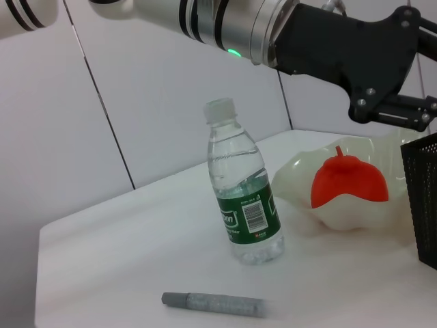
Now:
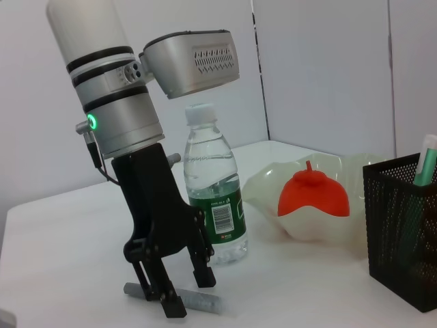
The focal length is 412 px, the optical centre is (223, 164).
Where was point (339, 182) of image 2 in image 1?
[374, 164]
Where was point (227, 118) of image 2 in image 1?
[247, 112]
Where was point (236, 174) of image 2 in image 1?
[264, 169]
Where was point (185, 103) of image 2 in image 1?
[203, 102]
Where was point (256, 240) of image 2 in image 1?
[292, 235]
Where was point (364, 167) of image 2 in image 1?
[402, 146]
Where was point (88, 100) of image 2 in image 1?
moved
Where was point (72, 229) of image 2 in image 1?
[105, 242]
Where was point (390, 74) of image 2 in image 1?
hidden
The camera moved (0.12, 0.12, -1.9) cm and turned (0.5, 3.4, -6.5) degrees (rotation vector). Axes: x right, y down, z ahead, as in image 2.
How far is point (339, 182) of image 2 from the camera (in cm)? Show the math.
In image 1: (374, 164)
Lens distortion: small
Without the rotation = (374, 164) rotated by (-0.5, -3.4, 6.5) degrees = (346, 183)
Disparity in x = 346 - 339 = 7 px, too small to triangulate
Depth ≈ 59.5 cm
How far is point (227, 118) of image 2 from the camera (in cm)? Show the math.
In image 1: (247, 112)
Lens distortion: small
Without the rotation = (247, 112) rotated by (-0.5, -3.4, 6.5) degrees = (228, 117)
Disparity in x = 228 - 227 = 1 px, too small to triangulate
Depth ≈ 99.1 cm
